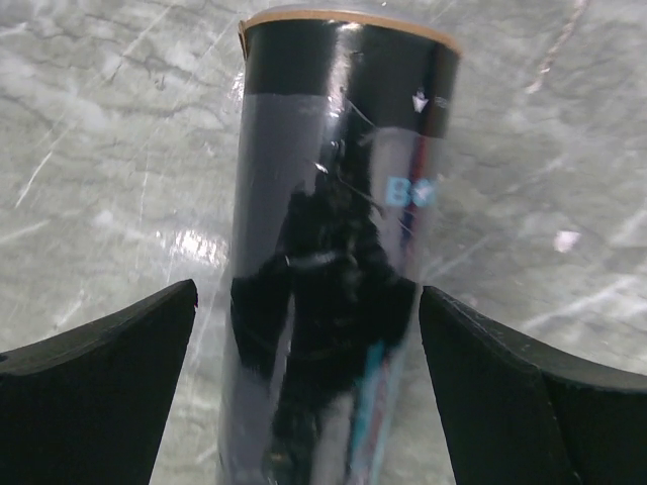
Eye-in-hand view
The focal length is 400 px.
> How far does the TCP still need to travel forward to reach the level of the slim black tube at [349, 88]? Use mm. Answer in JSON.
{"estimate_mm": 13}
> How far do the fingertips need to slide left or right to match up with the slim black tube? Use mm. Answer in JSON. Count left as positive.
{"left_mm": -13}
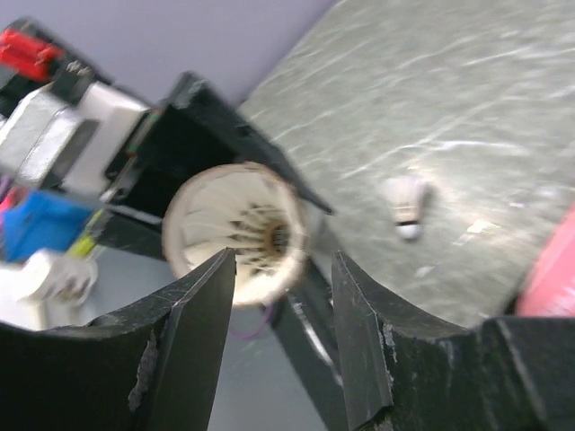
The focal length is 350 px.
> How far does the TCP still need to travel forward to reach the level of the pink cover at [550, 294]? Use mm. Answer in JSON.
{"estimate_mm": 89}
> How far do the fingertips need to slide left or right to match up with the white shuttlecock at [238, 206]? Use mm. Answer in JSON. Positive means left.
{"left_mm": 23}
